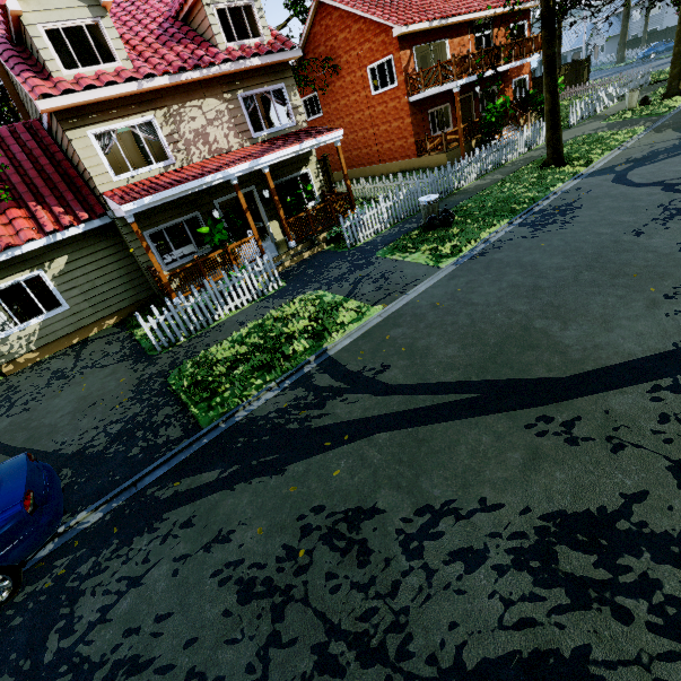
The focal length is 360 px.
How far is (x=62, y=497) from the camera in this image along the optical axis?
5.38m

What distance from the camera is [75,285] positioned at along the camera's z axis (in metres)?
11.7

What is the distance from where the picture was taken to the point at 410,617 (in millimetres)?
3276

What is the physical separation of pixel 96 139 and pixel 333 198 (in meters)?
8.28

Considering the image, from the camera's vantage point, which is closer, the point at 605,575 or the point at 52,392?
the point at 605,575

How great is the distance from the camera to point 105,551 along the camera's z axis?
4826 millimetres

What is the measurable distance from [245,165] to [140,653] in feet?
37.8

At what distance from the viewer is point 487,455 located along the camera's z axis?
14.5 feet

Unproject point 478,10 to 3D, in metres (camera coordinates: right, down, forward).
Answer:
(7.67, -18.39, 19.91)

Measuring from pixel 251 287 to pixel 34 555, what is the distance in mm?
7531

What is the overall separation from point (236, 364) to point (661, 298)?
794 cm

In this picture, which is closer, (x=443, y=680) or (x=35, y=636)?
(x=443, y=680)

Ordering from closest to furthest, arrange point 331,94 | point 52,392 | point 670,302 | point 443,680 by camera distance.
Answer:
point 443,680
point 670,302
point 52,392
point 331,94

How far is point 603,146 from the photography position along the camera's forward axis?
15002 mm

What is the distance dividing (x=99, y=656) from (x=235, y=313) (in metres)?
7.92

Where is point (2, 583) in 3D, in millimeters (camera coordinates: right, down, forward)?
(-4199, 3015, 4515)

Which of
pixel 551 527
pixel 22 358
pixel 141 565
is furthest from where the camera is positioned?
pixel 22 358

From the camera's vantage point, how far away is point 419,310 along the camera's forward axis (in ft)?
25.9

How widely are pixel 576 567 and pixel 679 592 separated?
0.69 metres

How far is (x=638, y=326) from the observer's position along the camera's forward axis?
18.2ft

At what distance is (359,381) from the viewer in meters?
6.37

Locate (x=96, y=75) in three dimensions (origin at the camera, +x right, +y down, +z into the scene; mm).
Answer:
(-6838, -7440, 9982)
